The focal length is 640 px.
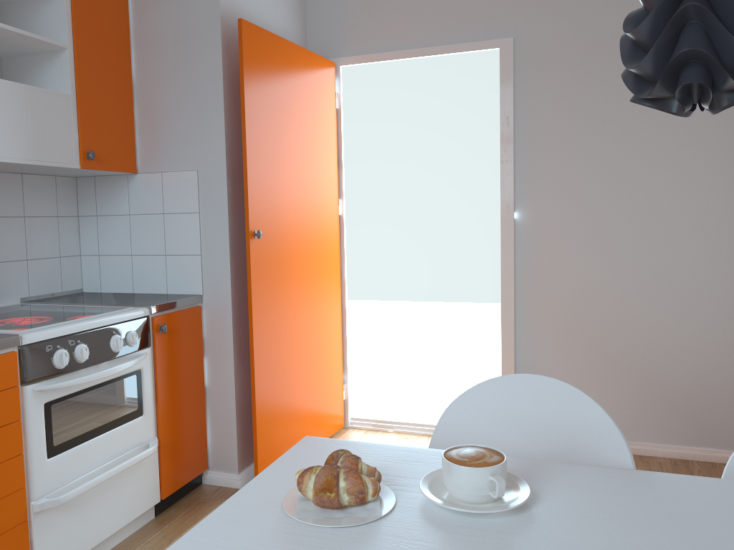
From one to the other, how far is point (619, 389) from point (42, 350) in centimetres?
258

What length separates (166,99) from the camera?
281cm

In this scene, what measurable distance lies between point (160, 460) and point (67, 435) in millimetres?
543

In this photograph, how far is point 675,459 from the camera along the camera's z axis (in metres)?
3.03

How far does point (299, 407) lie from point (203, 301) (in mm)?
729

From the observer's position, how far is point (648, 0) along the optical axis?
0.71 m

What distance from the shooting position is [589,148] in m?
3.08

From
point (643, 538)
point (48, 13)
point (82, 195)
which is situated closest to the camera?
point (643, 538)

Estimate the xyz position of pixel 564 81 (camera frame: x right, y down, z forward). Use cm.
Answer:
(105, -91, 309)

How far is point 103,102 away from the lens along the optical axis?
268 centimetres

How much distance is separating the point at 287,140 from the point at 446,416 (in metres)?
1.93

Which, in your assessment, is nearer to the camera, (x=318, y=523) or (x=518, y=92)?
(x=318, y=523)

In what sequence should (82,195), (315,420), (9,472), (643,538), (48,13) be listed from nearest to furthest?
(643,538), (9,472), (48,13), (82,195), (315,420)

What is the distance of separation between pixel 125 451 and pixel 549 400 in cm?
170

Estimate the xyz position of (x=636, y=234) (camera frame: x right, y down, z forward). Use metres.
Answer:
(1.38, -0.16, 3.04)

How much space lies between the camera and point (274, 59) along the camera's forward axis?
9.42 ft

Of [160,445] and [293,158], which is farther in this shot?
[293,158]

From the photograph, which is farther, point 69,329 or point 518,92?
point 518,92

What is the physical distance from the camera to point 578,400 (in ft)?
3.88

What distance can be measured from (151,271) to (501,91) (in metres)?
1.91

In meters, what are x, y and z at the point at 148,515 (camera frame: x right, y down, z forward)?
(-0.79, 0.99, 2.53)

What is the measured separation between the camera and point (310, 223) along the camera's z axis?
320 cm

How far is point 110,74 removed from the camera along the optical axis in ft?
8.91
